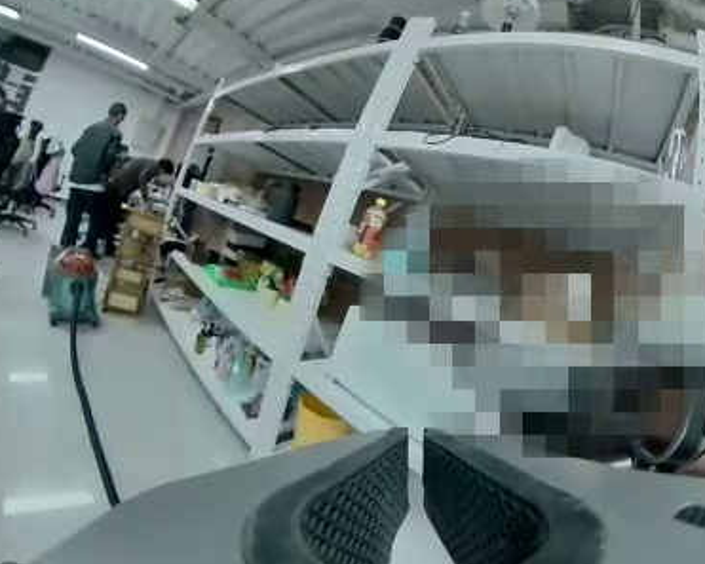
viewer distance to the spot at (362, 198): 182.0 cm.
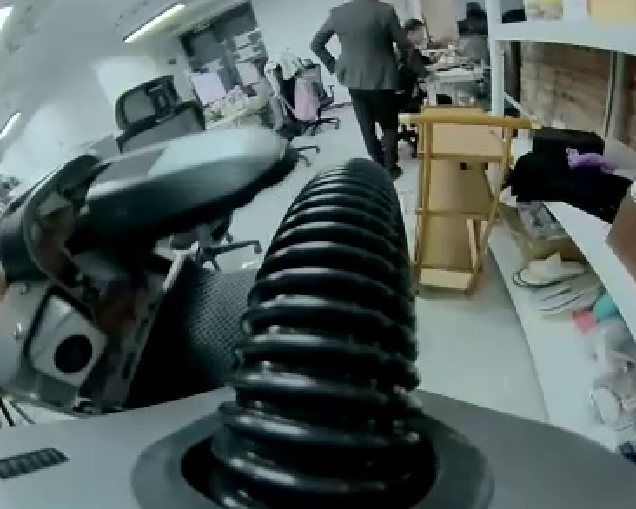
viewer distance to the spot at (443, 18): 241.3 cm.
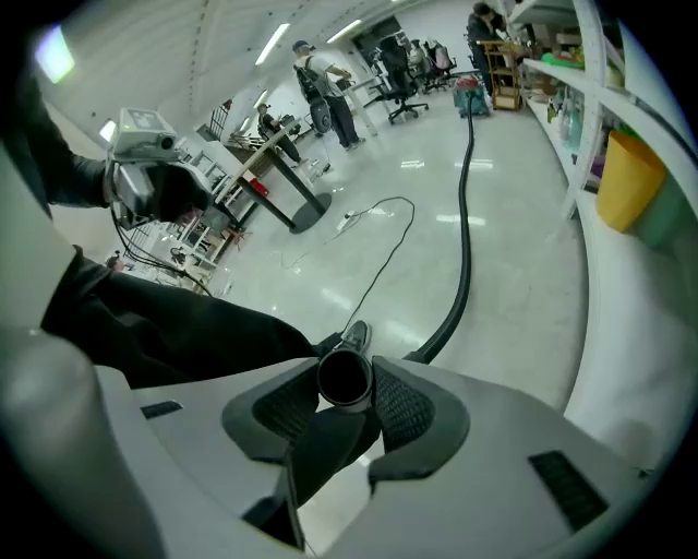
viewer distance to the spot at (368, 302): 81.8 cm.
